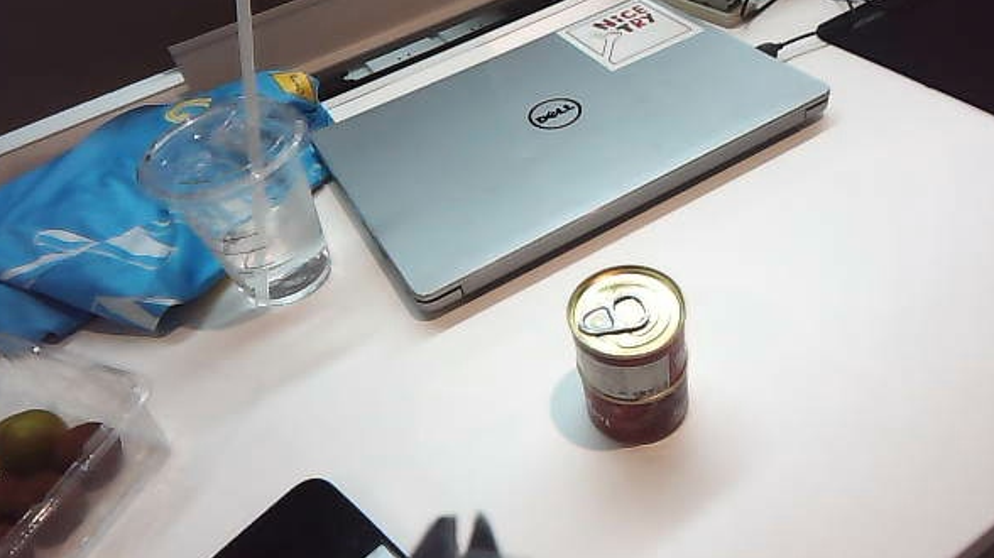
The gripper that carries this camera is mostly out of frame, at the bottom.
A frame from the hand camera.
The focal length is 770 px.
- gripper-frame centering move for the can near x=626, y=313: Right: 4.8 centimeters, down: 12.0 centimeters.
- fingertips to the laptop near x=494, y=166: 44.7 centimeters.
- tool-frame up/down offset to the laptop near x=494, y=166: Down: 13.4 centimeters.
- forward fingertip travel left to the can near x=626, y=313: 22.6 centimeters.
